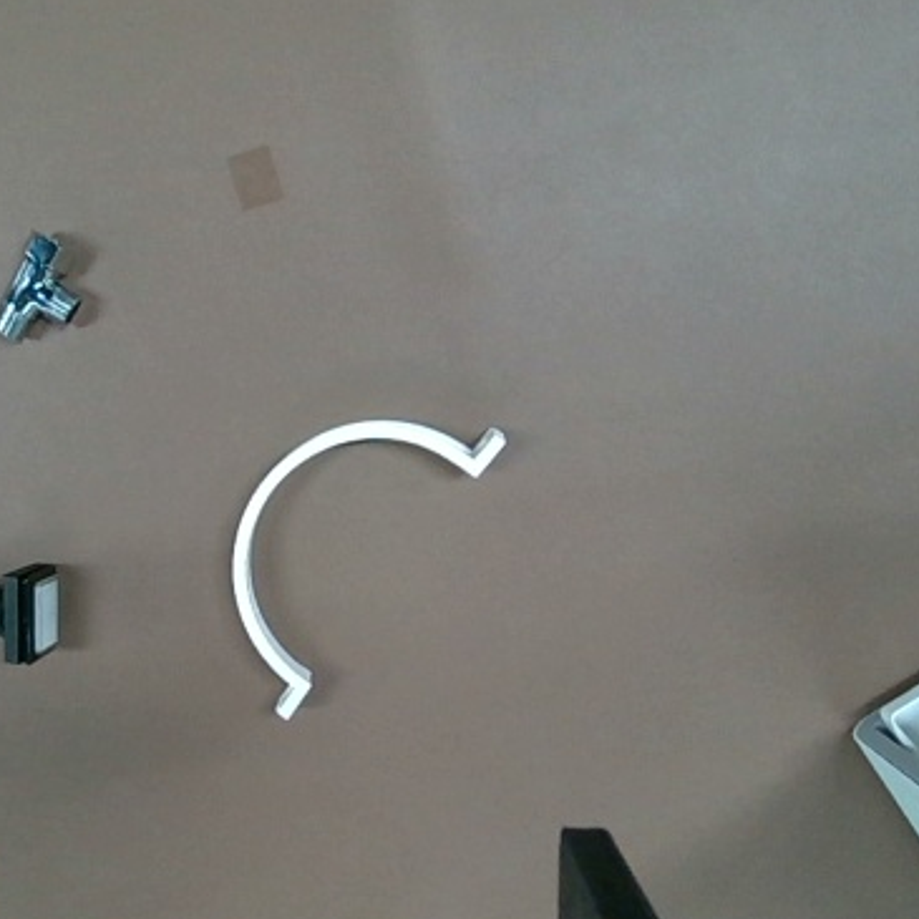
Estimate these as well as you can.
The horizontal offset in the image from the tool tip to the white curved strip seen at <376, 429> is 1.2 inches right.
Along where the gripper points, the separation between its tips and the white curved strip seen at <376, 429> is 14.7 inches.
